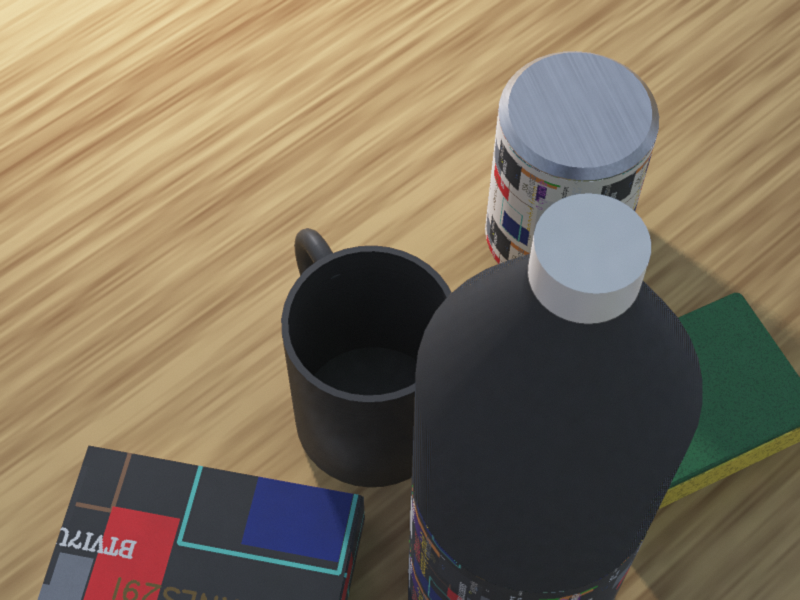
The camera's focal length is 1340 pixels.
In this image, the depth of the spot at pixel (x=759, y=378) is roughly 0.633 m.
Depth comparison of the mug at (x=359, y=351) and the bottle at (x=549, y=416): the farther is the mug.
Along the camera's viewing axis, the can at (x=566, y=142) is 0.604 m out.
Between the spot at pixel (x=112, y=451) and the spot at pixel (x=552, y=48), the one lying at greater depth is the spot at pixel (x=552, y=48).
The distance between the lens and the spot at pixel (x=718, y=468) is 0.621 m.
How much farther the spot at pixel (x=503, y=129) is than the spot at pixel (x=513, y=515) from the camera: 0.214 m.
